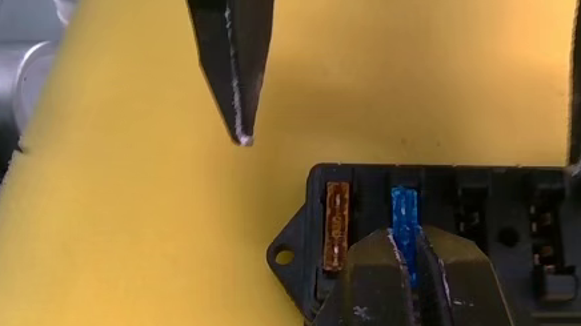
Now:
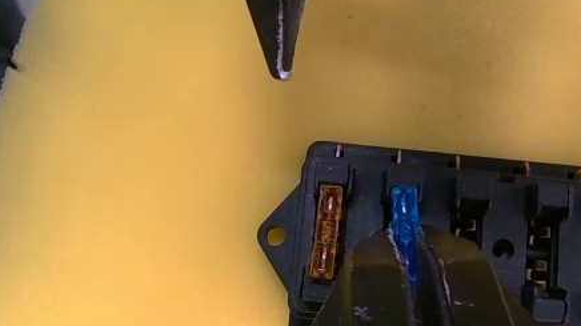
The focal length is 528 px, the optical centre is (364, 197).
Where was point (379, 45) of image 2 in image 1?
[354, 93]
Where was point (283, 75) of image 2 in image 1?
moved
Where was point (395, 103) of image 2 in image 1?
[376, 140]
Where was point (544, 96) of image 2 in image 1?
[512, 117]
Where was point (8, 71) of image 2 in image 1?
[13, 158]
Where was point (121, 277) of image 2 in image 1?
out of view
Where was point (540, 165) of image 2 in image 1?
[520, 172]
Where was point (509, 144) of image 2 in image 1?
[489, 163]
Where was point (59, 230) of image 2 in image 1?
[63, 299]
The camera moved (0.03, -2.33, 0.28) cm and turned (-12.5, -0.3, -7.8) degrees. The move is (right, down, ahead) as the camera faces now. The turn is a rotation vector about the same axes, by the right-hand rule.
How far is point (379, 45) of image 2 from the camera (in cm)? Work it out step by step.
Same point in image 1: (354, 93)
Lens distortion: small
Corrected for the turn = (354, 93) rotated by (12.5, 0.3, 7.8) degrees = (380, -34)
Disparity in y = -34 - 45 = -79 px
Pixels from centre = -34 - 197 = -231 px
Depth = (focal length · move down - pixels from centre · move ahead) / disparity = (528 · (-2.33) - (-231) · 0.28) / (-79) = (-1230.24 - (-64.68)) / (-79) = -1165.56 / (-79) = 14.8 cm
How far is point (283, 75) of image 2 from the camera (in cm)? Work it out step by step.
Same point in image 1: it moved, so can't triangulate
Estimated depth ≈ 11.0 cm
